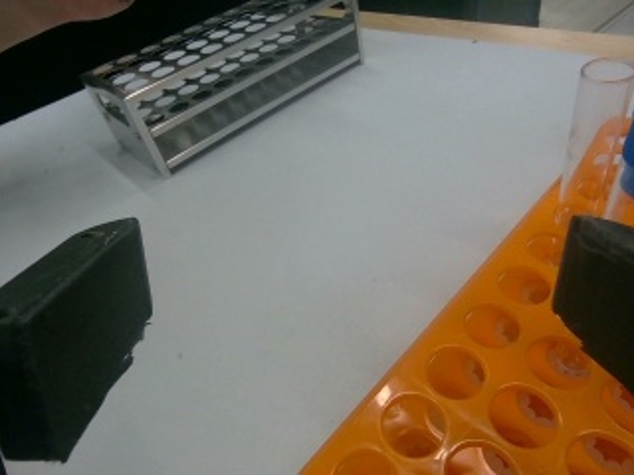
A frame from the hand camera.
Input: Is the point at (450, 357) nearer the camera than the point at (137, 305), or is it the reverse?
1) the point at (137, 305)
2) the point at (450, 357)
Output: 1
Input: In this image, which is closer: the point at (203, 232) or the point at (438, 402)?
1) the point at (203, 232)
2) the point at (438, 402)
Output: 2
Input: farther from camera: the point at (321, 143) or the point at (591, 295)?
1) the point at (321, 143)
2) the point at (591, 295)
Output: 1
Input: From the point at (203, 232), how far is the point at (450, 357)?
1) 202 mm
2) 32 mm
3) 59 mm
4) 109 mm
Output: 1
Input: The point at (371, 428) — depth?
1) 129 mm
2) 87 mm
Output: 1
